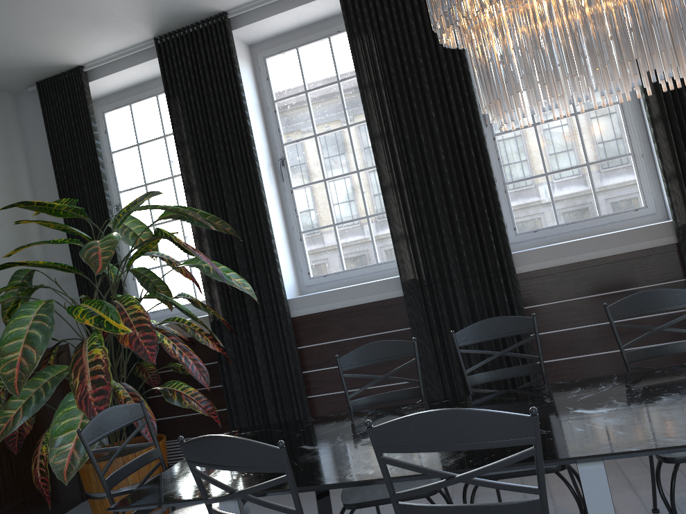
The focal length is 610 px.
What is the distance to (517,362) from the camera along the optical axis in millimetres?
3821

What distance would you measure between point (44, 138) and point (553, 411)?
177 inches

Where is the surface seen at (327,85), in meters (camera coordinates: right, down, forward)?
(-0.11, -1.28, 4.55)

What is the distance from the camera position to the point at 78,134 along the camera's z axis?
15.7ft

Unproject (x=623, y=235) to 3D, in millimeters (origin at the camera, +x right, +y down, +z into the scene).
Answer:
(1670, -127, 3658)

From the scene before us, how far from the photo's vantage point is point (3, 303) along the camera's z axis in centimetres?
416

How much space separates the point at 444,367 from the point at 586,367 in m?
0.85

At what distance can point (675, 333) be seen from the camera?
3.59 m

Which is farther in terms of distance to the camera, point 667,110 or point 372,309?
point 372,309

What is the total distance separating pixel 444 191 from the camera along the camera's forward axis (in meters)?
3.93

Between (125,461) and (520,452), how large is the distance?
2.92m

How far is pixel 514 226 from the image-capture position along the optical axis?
13.7ft

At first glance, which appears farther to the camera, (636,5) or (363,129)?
(363,129)

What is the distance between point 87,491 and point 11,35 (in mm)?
2966

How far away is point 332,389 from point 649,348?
85.5 inches

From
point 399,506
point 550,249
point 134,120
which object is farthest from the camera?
point 134,120

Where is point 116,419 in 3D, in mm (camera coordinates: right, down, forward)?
(-969, 694, 2655)

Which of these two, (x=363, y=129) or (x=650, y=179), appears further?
(x=363, y=129)

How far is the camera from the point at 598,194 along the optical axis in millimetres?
4019

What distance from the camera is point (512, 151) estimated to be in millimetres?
4176

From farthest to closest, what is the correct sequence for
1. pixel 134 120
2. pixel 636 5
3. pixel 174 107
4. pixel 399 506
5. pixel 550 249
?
1. pixel 134 120
2. pixel 174 107
3. pixel 550 249
4. pixel 636 5
5. pixel 399 506

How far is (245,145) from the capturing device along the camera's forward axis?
171 inches

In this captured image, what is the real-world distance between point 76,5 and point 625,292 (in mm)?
3813
